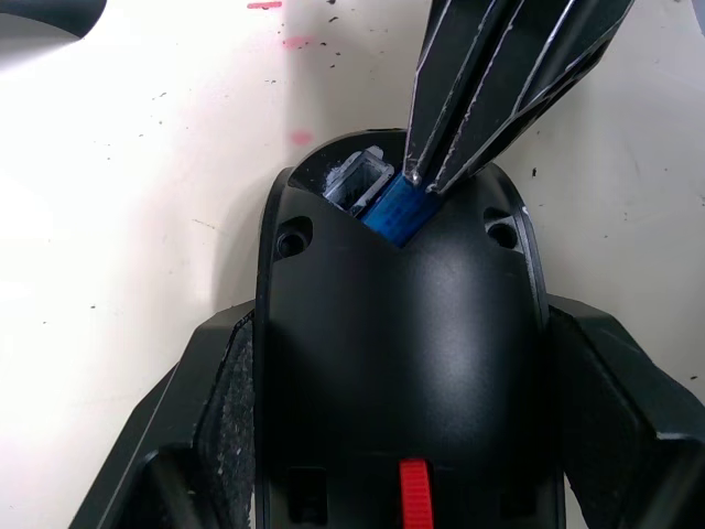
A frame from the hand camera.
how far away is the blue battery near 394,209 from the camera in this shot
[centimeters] Depth: 8.3 cm.
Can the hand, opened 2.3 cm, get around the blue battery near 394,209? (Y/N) Y.
